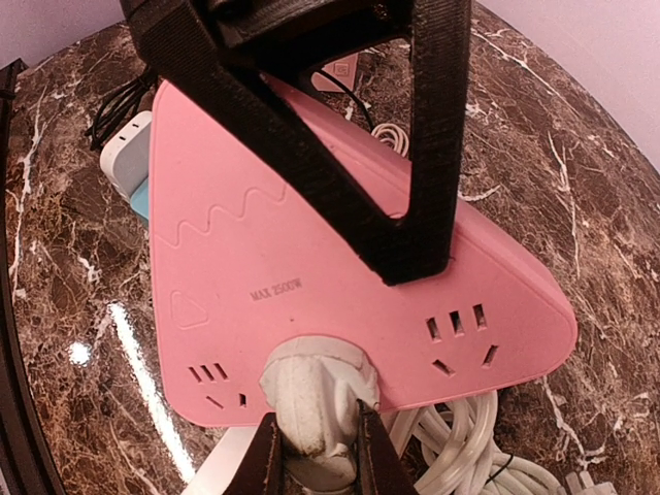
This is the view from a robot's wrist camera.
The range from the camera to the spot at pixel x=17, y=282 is 8.5 in.
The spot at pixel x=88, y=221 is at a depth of 9.6 in.
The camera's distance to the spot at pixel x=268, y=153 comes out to 2.7 in.
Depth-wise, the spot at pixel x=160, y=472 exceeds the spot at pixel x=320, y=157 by 4.2 in.
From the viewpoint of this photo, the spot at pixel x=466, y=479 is 4.7 in away.
